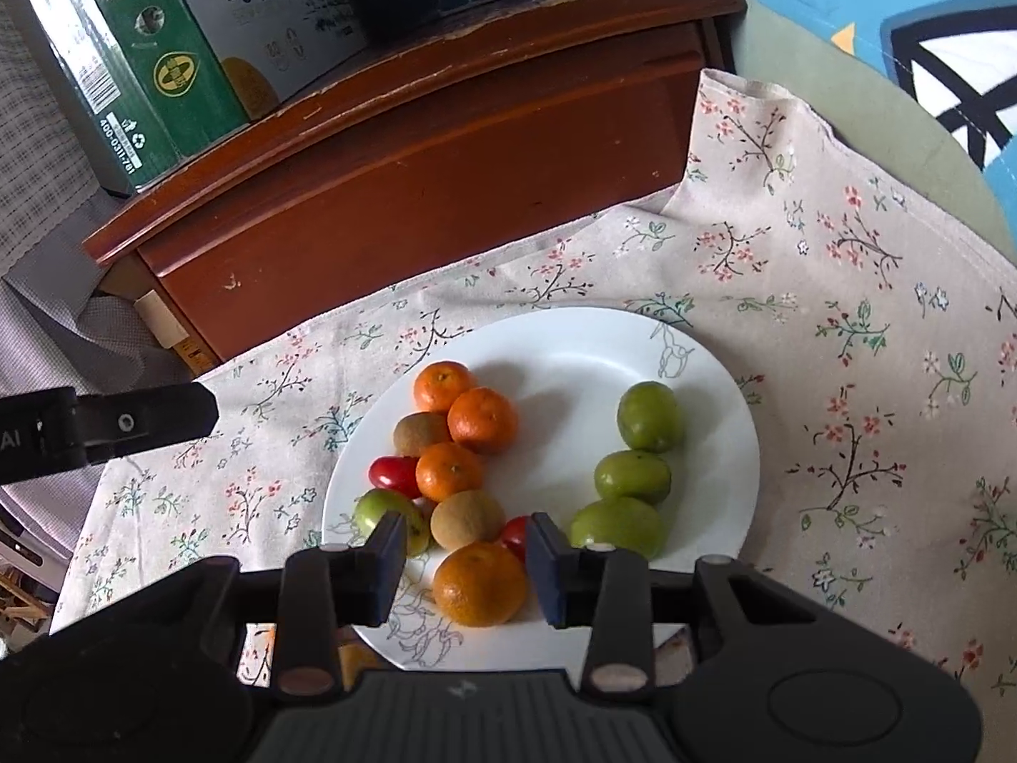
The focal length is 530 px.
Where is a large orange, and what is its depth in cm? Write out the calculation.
Pixel: (450, 468)
Edges: (417, 480), (479, 458)
Apparent size = √((479 − 417)² + (480 − 458)²) = 66 px
Real size ≈ 2.9 cm
Depth = focal length × real size / apparent size = 530 × 2.9 / 66 = 23.3 cm
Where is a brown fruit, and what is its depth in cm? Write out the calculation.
Pixel: (469, 517)
Edges: (430, 528), (502, 509)
Apparent size = √((502 − 430)² + (528 − 509)²) = 74 px
Real size ≈ 3.1 cm
Depth = focal length × real size / apparent size = 530 × 3.1 / 74 = 22.2 cm
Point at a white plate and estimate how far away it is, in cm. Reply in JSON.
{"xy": [565, 365], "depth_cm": 28.0}
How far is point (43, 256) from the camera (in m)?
0.462
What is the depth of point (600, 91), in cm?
28.6
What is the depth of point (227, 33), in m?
0.256
